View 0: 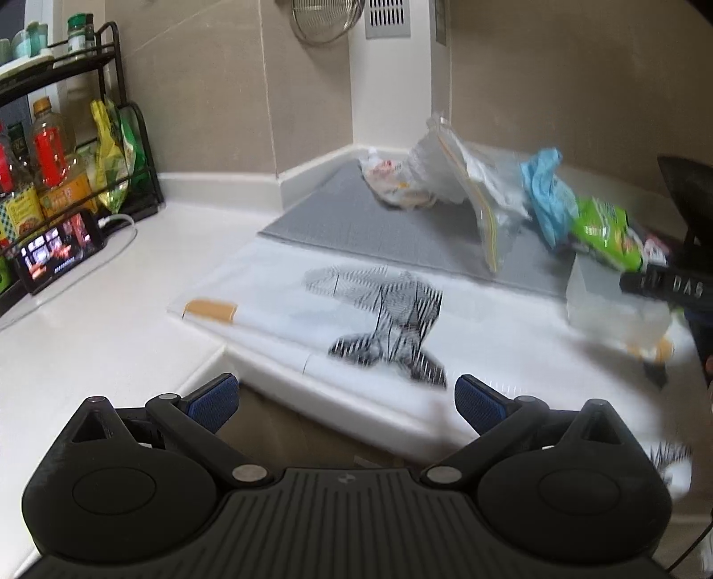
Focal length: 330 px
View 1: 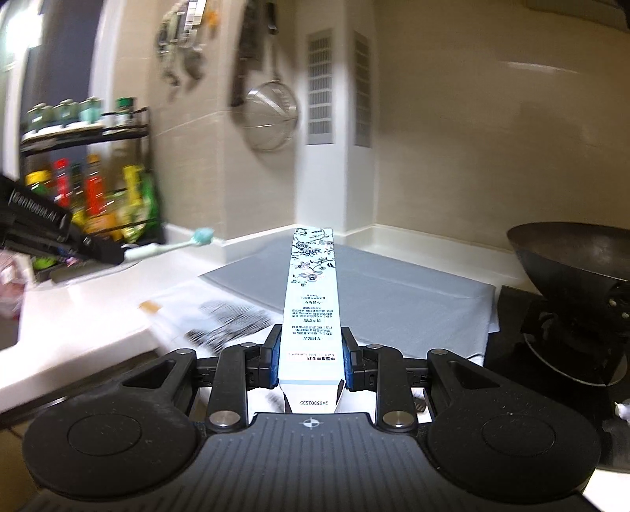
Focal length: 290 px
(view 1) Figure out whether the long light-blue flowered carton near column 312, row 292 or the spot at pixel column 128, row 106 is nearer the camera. the long light-blue flowered carton near column 312, row 292
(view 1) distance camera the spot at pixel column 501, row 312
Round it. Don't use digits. forty centimetres
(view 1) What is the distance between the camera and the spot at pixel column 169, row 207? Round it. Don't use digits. seventy-three centimetres
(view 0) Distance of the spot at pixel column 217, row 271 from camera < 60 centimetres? yes
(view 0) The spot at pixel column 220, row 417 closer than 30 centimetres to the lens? yes
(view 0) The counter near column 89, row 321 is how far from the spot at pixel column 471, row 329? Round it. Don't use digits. thirty-nine centimetres
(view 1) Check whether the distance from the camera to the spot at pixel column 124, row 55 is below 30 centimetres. no
